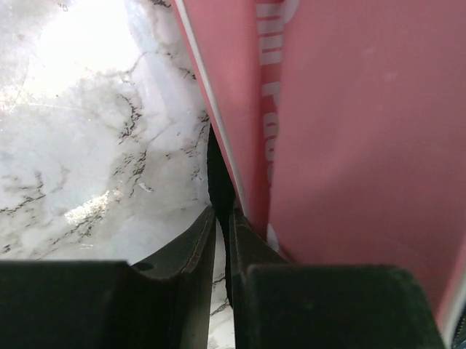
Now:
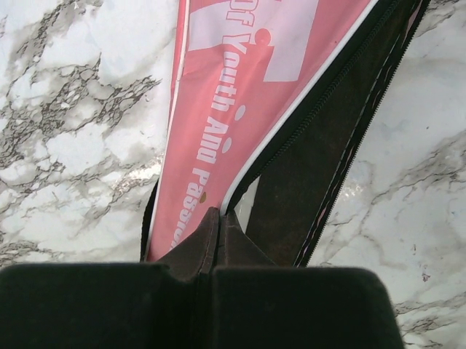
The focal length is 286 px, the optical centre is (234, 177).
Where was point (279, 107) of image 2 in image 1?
out of view
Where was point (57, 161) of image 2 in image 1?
out of view
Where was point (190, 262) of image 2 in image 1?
on the gripper
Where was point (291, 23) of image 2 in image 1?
out of view
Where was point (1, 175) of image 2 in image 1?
out of view
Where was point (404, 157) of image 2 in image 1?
out of view
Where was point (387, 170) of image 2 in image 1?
out of view
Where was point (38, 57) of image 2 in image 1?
out of view
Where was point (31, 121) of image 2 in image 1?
out of view
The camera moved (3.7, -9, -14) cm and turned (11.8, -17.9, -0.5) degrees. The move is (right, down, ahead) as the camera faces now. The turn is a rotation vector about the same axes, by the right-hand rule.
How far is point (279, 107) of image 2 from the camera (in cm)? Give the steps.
Match in image 1: out of view, so can't triangulate
Depth ≈ 17.2 cm
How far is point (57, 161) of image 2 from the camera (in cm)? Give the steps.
Match in image 1: out of view, so can't triangulate
Depth ≈ 26.9 cm
